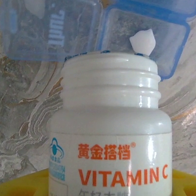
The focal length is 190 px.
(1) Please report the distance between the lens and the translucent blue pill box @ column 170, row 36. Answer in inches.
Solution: approximately 4.1 inches
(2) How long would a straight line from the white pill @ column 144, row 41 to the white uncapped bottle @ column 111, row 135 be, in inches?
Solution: approximately 2.8 inches
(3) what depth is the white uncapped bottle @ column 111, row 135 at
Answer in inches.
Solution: approximately 2.2 inches
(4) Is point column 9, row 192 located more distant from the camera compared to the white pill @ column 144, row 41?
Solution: no
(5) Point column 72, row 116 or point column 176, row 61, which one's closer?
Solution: point column 72, row 116
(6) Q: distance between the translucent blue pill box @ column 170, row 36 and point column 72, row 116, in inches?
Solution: approximately 3.0 inches
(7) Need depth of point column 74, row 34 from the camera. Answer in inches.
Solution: approximately 4.5 inches
